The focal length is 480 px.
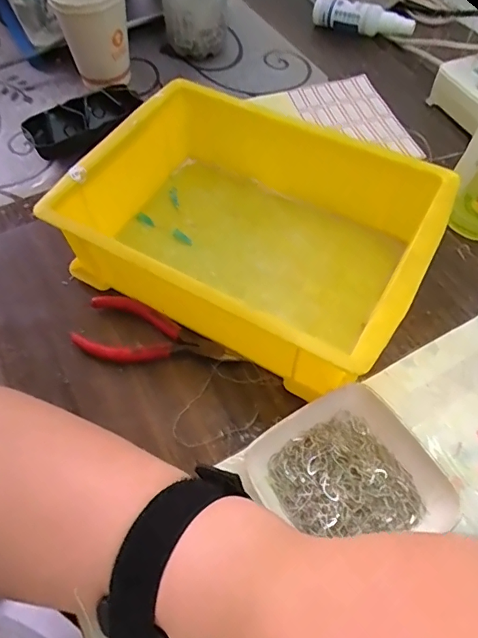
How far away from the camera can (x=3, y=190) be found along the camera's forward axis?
0.440m

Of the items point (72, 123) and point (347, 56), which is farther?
point (347, 56)

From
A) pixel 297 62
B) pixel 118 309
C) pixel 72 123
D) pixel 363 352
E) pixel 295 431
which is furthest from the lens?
pixel 297 62

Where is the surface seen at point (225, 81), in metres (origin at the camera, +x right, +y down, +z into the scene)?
(-0.015, -0.272, 0.548)

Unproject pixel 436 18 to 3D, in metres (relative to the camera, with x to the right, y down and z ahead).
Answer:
(0.237, -0.361, 0.581)

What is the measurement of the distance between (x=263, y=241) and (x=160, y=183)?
107 mm

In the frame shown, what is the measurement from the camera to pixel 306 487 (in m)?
0.286

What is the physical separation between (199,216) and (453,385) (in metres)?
0.232

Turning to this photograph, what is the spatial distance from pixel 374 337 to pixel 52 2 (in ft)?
1.392

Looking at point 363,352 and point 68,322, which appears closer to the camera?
point 363,352

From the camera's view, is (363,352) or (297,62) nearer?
(363,352)

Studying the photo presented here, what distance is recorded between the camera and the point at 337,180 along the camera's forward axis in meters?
0.412

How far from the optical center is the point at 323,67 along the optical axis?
1.781 ft

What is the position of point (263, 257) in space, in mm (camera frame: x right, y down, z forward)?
(19, -49, 386)

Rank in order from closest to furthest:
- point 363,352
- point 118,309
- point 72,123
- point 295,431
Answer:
point 363,352 < point 295,431 < point 118,309 < point 72,123

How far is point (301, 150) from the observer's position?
1.345 ft

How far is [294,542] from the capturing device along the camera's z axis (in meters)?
0.173

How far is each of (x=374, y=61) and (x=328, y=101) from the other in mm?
93

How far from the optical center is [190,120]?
0.402 m

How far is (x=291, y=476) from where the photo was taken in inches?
11.44

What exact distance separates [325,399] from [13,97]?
0.473 metres

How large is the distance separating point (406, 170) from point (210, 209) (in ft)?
0.520

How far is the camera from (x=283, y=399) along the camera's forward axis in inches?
12.91
